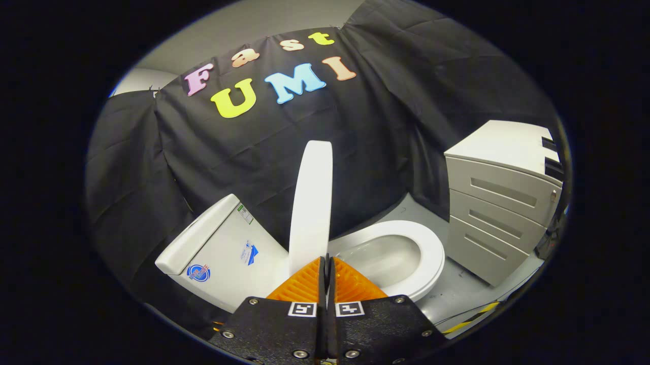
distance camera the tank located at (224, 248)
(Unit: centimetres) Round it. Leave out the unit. 30
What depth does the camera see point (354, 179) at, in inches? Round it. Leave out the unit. 49
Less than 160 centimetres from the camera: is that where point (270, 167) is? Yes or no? Yes.
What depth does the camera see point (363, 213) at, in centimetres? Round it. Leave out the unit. 134
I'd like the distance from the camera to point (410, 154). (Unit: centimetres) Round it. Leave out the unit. 122
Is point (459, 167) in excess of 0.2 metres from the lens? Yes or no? Yes.
